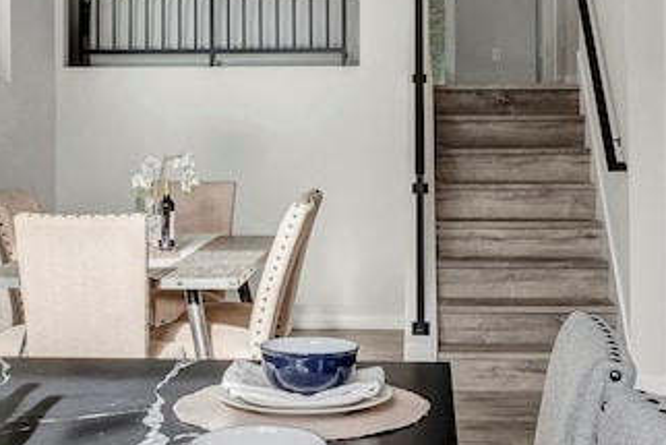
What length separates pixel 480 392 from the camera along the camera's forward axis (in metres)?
4.82

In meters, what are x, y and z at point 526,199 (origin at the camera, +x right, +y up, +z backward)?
(1.12, 0.13, -5.75)

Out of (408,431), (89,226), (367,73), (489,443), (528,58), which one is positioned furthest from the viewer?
(528,58)

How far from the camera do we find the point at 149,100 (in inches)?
253

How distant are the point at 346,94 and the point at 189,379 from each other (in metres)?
4.61

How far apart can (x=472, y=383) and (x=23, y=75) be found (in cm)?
319

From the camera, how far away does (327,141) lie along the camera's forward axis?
6392mm

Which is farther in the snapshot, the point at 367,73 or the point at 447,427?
the point at 367,73

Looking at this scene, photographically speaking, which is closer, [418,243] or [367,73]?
[418,243]

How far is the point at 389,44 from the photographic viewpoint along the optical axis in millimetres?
6227

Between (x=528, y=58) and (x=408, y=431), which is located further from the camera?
(x=528, y=58)

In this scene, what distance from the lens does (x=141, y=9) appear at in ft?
21.5

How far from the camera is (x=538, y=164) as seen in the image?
19.5 ft

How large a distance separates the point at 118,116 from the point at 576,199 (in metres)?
2.93

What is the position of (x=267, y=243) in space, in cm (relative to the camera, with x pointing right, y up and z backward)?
(-28, -9, -437)

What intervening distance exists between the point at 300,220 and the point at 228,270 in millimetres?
312

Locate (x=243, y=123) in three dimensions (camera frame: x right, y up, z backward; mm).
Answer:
(-579, 641, -6422)

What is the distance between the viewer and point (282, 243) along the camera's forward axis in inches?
140

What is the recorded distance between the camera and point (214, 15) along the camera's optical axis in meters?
6.46

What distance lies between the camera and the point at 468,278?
5.27 m

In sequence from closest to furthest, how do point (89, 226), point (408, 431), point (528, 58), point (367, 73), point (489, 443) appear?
point (408, 431) < point (89, 226) < point (489, 443) < point (367, 73) < point (528, 58)

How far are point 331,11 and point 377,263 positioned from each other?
1703 millimetres

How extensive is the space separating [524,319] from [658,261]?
718mm
